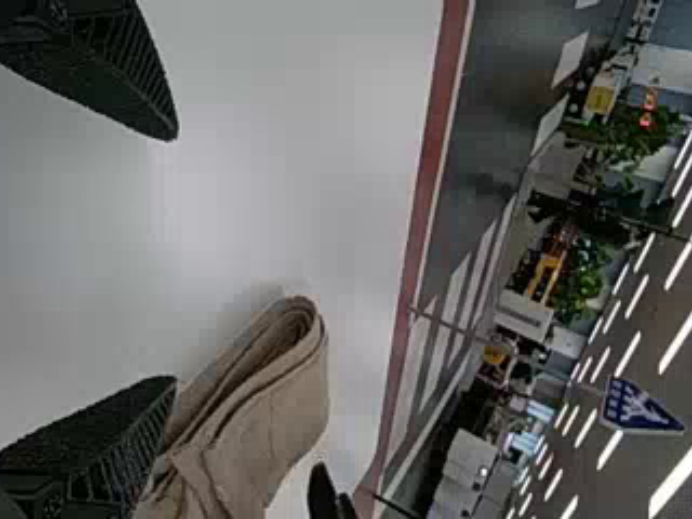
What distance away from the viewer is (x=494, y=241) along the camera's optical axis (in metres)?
5.745

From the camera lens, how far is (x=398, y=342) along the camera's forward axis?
3.748 metres

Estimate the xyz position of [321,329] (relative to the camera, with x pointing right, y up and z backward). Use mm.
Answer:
(-22, -65, -436)

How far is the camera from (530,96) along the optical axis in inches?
187.65

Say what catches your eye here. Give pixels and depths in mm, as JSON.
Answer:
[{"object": "towel", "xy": [273, 411], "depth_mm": 424}]

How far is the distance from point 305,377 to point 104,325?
21.1 centimetres

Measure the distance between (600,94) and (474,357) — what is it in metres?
4.655

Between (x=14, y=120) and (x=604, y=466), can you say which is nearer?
(x=14, y=120)

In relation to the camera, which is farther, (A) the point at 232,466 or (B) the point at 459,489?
(B) the point at 459,489

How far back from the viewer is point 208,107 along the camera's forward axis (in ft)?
0.904

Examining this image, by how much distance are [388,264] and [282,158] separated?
1.016 ft

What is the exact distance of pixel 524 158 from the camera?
5616 millimetres

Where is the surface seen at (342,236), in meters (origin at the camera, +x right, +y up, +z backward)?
(-0.003, 0.023, -0.486)

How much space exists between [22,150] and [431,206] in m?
3.194

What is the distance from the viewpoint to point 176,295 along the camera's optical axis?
31.0 cm

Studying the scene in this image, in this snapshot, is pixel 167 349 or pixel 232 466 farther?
pixel 232 466

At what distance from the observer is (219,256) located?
1.090 ft

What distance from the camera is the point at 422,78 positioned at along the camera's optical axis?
518mm
